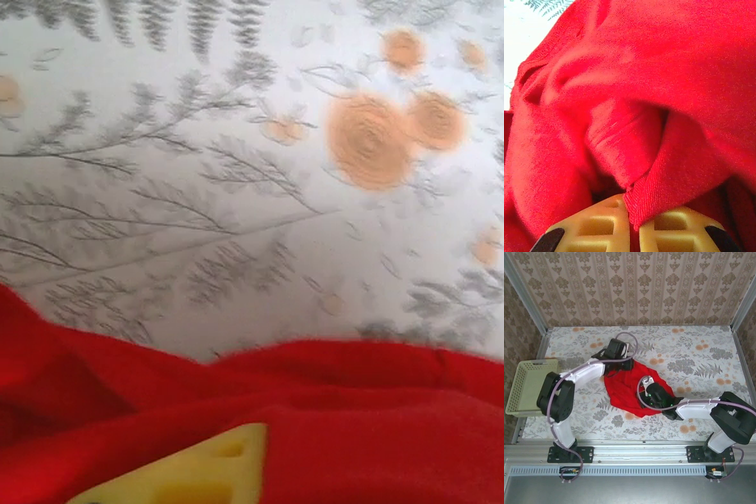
How far sideways must you move the gripper to be aligned with the inside-out t-shirt at x=424, y=468? Answer in a sentence.
Lining my fingers up with the inside-out t-shirt at x=424, y=468 takes a sideways move of 2.1cm to the right.

